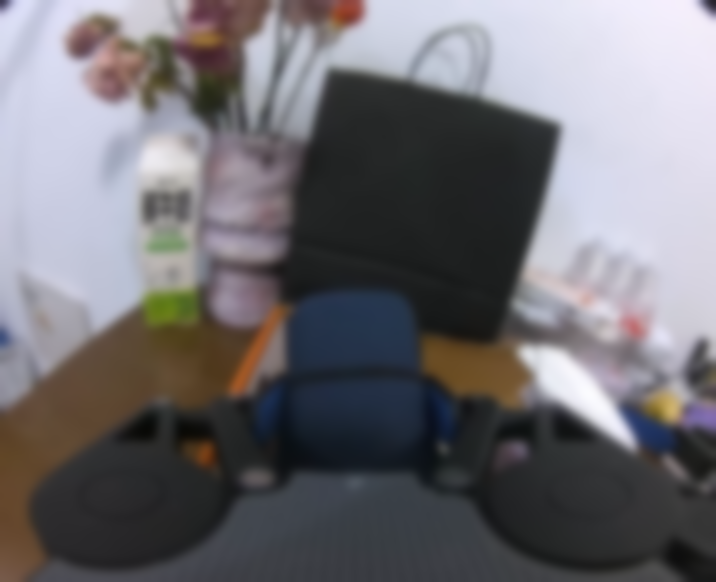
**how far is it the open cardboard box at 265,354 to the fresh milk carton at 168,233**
18.9 cm.

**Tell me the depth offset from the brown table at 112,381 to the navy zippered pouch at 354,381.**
-14.7 cm.

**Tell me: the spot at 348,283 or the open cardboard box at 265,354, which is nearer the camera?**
The open cardboard box at 265,354.

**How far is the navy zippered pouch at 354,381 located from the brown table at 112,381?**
29.9 cm.

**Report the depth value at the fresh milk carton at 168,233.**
33.5 cm.

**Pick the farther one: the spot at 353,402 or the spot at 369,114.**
The spot at 369,114.

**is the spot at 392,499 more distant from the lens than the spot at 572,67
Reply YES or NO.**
NO.

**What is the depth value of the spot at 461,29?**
32.2 cm.

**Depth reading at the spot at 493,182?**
30.2 cm.

